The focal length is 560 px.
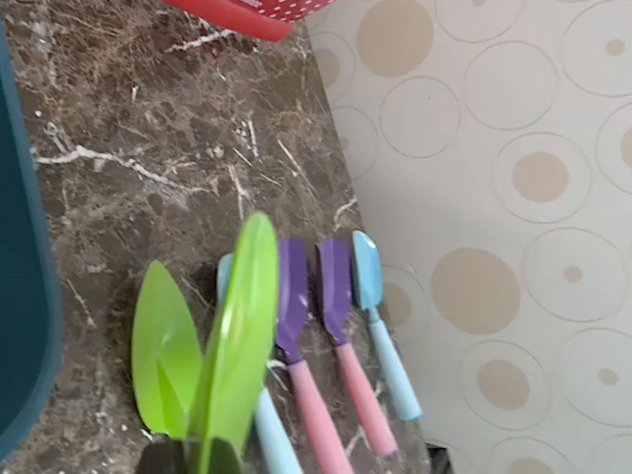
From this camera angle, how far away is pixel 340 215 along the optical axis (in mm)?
724

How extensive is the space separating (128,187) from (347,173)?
1.418 feet

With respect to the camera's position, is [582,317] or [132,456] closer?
[132,456]

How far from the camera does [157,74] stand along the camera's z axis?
0.445 metres

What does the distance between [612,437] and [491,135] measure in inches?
13.94

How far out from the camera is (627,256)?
75.1 centimetres

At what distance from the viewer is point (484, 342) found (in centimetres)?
82.2

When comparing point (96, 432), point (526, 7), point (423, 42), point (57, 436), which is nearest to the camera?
point (57, 436)

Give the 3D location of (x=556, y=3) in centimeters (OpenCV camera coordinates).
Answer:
(28.4, -27.1, 73.4)

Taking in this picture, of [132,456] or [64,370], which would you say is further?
[132,456]

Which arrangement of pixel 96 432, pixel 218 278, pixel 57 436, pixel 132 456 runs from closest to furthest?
pixel 57 436 < pixel 96 432 < pixel 132 456 < pixel 218 278

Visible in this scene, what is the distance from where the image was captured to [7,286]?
230 millimetres

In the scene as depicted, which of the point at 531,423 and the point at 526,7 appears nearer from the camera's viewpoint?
the point at 526,7

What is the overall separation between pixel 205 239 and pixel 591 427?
1.832ft

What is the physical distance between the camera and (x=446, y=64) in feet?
2.590

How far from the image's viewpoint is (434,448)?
0.859m

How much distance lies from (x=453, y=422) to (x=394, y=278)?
0.187 metres

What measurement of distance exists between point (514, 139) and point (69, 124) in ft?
1.944

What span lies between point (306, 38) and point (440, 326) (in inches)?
16.19

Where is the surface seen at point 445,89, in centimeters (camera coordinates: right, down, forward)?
(16.7, -19.1, 79.4)

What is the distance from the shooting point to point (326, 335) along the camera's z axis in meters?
0.615

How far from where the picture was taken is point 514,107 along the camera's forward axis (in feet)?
2.520

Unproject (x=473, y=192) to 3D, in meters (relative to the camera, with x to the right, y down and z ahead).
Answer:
(0.197, -0.061, 0.800)
